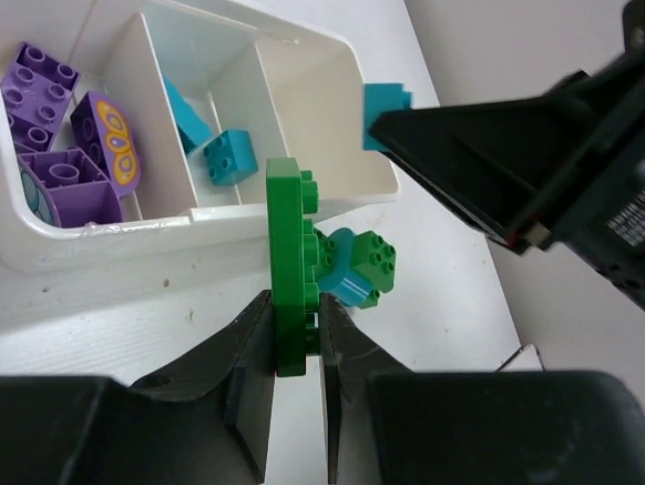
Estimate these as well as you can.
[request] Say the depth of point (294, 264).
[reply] Approximately 12.7 centimeters
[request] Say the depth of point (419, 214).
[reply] Approximately 56.3 centimeters
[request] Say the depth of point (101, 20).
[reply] Approximately 24.7 centimeters
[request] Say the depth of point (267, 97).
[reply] Approximately 31.1 centimeters
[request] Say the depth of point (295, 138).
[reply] Approximately 40.6 centimeters
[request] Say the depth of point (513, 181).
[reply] Approximately 19.6 centimeters
